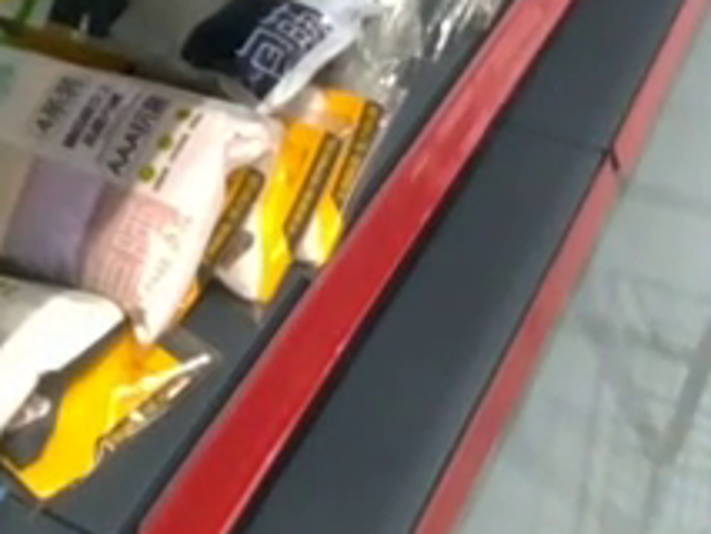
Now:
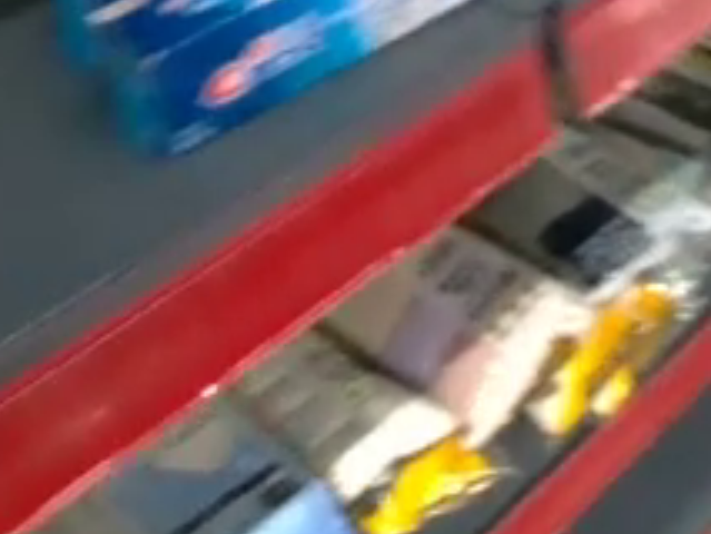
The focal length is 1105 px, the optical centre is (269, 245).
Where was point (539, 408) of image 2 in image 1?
[231, 270]
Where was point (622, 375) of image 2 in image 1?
[328, 208]
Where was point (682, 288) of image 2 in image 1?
[380, 87]
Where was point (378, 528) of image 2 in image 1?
[43, 479]
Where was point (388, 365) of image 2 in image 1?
[16, 259]
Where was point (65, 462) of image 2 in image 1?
out of view
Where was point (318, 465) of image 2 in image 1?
out of view
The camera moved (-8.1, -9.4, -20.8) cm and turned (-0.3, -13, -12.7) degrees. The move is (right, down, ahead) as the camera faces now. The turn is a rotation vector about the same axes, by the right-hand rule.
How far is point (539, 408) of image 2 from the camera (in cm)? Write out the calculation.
Match in image 1: (231, 270)
Lens distortion: small
Corrected for the turn = (231, 270) rotated by (0.3, 13, 12.7) degrees = (478, 284)
Parallax in y = 284 − 408 = -124 px
Pixels from centre = 284 − 245 = 39 px
Depth = (focal length × move down − pixels from centre × move ahead) ÷ parallax = (1105 × (-9.4) − 39 × (-20.8)) ÷ (-124) = (-10387 − (-811.2)) ÷ (-124) = -9575.8 ÷ (-124) = 77.2 cm
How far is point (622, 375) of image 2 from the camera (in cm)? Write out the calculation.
Match in image 1: (328, 208)
Lens distortion: small
Corrected for the turn = (328, 208) rotated by (0.3, 13, 12.7) degrees = (593, 244)
Parallax in y = 244 − 375 = -131 px
Pixels from centre = 244 − 245 = -1 px
Depth = (focal length × move down − pixels from centre × move ahead) ÷ parallax = (1105 × (-9.4) − (-1) × (-20.8)) ÷ (-131) = (-10387 − 20.8) ÷ (-131) = -10407.8 ÷ (-131) = 79.4 cm
